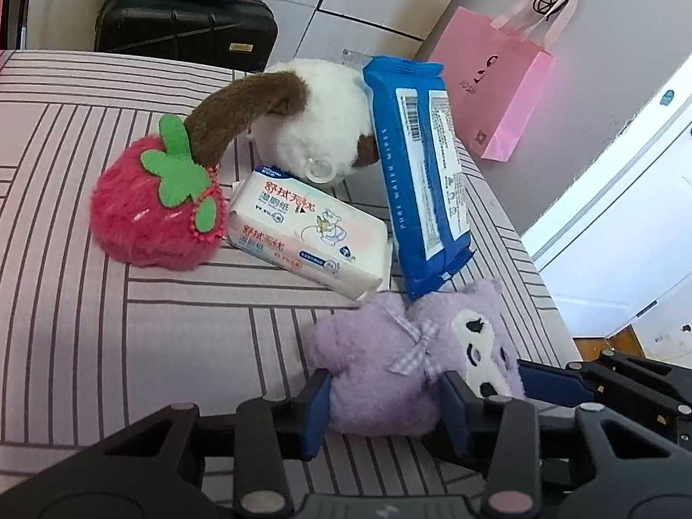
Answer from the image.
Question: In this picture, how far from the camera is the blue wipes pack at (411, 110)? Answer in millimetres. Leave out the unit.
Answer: 205

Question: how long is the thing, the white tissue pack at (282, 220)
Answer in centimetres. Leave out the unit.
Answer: 8.5

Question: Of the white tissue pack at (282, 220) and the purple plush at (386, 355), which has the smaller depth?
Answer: purple plush

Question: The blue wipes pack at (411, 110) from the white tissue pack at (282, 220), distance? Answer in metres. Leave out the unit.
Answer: 0.087

